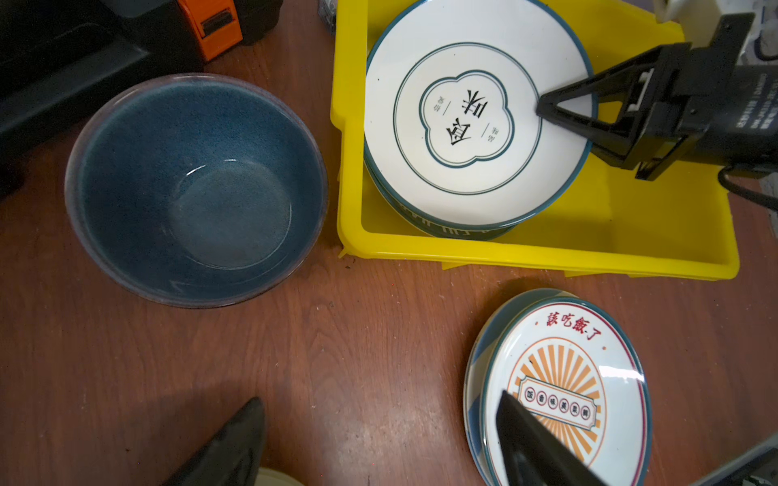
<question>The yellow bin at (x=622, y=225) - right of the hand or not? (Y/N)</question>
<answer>Y</answer>
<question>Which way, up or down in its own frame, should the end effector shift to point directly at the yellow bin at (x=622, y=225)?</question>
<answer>down</answer>
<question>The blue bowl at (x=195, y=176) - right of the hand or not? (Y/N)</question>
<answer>N</answer>
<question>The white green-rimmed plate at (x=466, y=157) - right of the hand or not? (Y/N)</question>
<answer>Y</answer>
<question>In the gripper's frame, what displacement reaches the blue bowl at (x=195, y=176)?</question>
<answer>14.5 cm left / 4.1 cm up / 16.0 cm forward</answer>
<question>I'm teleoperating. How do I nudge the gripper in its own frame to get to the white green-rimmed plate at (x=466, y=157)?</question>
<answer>7.9 cm right / 4.9 cm up / 19.6 cm forward</answer>
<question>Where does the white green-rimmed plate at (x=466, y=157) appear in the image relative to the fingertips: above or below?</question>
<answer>above</answer>
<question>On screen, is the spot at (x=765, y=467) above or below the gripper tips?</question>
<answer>below</answer>
